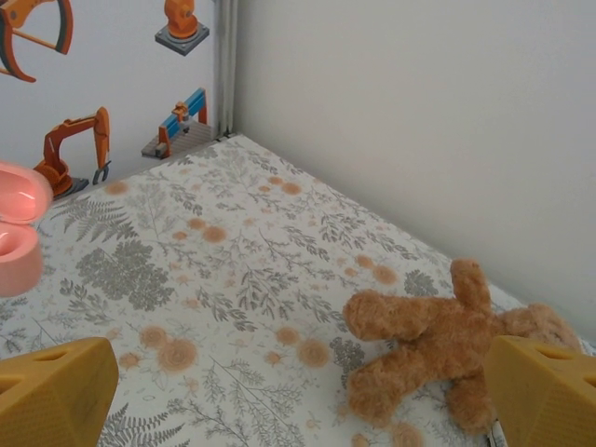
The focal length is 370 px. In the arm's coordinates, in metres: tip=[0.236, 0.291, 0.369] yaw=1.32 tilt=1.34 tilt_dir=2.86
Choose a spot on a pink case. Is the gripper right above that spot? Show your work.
Pink case: at (25, 191)
Going straight down, the gripper lands: below the image
Error right in the image: about -0.106 m
Error up in the image: about 0.066 m
Image right, in the arm's axes = (cos(yaw), sin(yaw)) = (cos(1.32), sin(1.32)) = (0.248, 0.969)
Image up, in the arm's axes = (-sin(yaw), cos(yaw)) = (-0.969, 0.248)
Move = error right * image right + error up * image up = -0.106 * (0.248, 0.969) + 0.066 * (-0.969, 0.248) = (-0.090, -0.086) m
Goal = tip + move = (0.236, 0.291) + (-0.090, -0.086) = (0.146, 0.205) m
Length of the move = sqrt((-0.090)^2 + (-0.086)^2) = 0.124 m
Lined up (within 0.02 m)? 0.124 >= 0.02, so no
